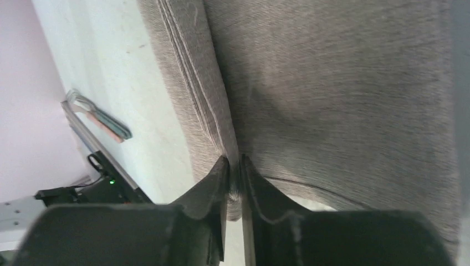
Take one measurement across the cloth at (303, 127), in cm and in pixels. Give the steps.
Actual size ~ 15.6 cm
Edges: (183, 127), (453, 127)
Size in the image = 453 - 183 = 270 px
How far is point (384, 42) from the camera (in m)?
0.082
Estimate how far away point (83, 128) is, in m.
0.541
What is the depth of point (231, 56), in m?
0.133
